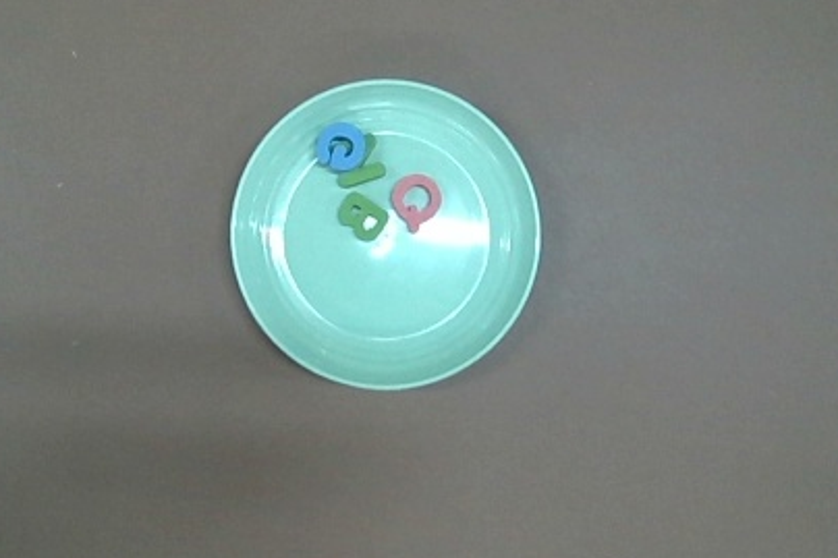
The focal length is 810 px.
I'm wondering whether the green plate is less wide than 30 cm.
yes

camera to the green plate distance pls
Around 53.2 cm.

